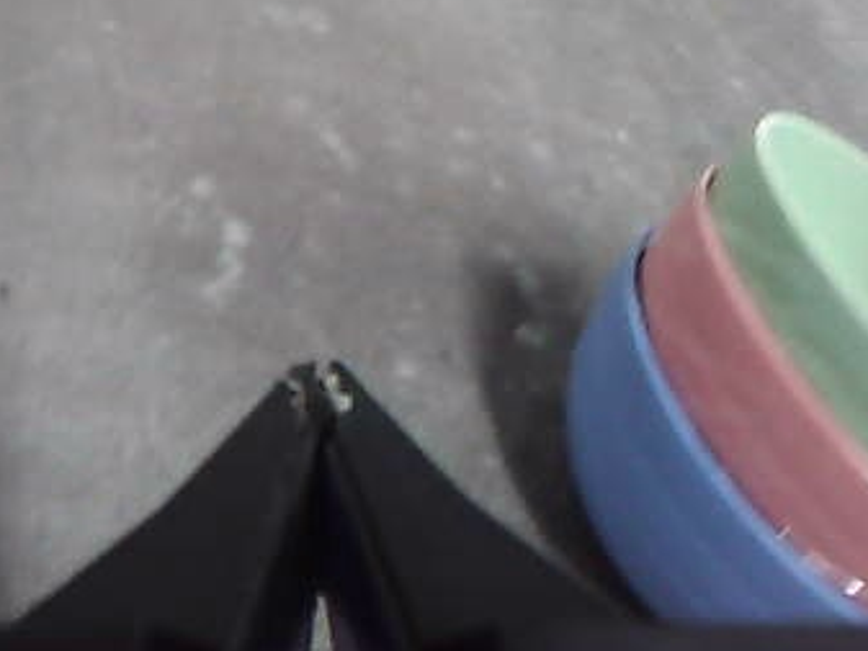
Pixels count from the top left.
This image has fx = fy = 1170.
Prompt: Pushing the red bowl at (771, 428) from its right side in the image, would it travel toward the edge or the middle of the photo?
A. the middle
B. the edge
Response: A

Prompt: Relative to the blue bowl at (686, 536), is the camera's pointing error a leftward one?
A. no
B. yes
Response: B

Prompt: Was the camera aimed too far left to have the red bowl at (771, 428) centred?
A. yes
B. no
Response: A

